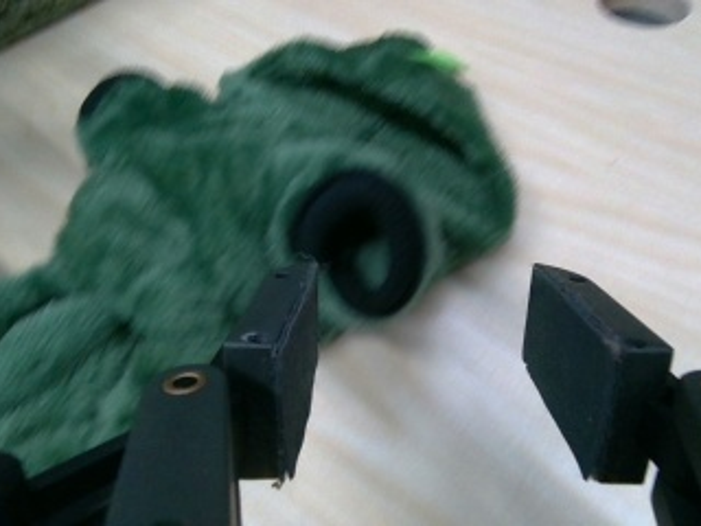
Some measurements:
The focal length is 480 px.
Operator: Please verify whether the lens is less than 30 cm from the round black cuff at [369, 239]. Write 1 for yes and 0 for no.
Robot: 1
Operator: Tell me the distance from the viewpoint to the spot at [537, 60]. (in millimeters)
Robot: Somewhere near 246 mm.
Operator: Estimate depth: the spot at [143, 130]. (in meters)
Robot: About 0.188 m.
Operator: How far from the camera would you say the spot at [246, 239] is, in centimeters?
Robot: I'd say 15.6 cm.
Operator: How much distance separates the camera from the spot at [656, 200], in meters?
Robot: Maybe 0.191 m.
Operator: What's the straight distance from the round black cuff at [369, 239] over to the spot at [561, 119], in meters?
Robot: The distance is about 0.135 m.
